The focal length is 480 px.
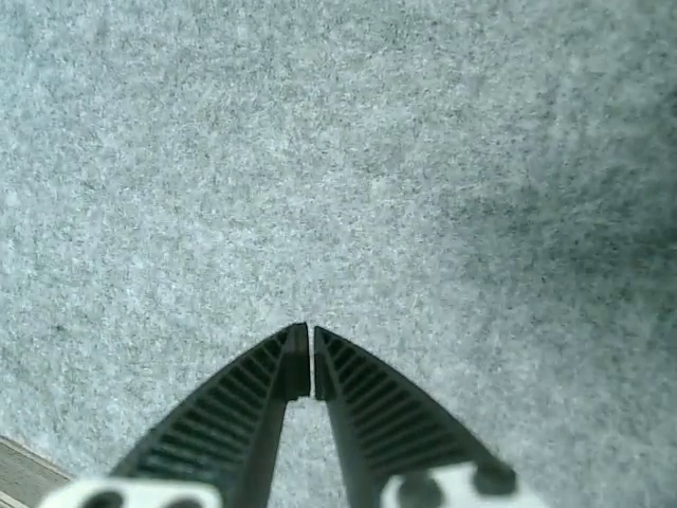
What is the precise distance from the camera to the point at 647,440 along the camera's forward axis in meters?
0.174

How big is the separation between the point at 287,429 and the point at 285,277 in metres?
0.071

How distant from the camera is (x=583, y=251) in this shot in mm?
180

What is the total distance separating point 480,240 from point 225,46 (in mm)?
147

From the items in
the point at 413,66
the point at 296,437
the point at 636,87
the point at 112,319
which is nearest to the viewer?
the point at 636,87

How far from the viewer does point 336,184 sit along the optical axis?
0.210 meters

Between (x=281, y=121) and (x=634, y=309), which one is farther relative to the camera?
(x=281, y=121)

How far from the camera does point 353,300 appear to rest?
8.29 inches

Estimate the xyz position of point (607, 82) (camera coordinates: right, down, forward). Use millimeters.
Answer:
(99, -63, 175)

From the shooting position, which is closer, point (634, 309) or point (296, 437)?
point (634, 309)

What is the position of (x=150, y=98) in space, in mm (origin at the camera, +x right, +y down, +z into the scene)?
(-93, -78, 239)

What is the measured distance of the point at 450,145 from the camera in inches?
7.63

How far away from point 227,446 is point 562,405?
145 millimetres

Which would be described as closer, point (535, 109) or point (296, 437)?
point (535, 109)

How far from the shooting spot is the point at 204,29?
22.7 cm

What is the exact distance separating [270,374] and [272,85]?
0.492 ft

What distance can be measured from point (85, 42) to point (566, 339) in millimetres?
271

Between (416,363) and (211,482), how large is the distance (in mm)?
136

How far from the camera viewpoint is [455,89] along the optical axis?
0.629ft

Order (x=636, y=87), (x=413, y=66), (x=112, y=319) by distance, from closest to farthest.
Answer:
1. (x=636, y=87)
2. (x=413, y=66)
3. (x=112, y=319)

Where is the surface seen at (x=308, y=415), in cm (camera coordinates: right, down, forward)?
(-1.3, 7.4, 22.1)

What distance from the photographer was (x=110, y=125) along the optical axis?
0.249 meters

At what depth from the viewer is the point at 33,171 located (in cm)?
26.8
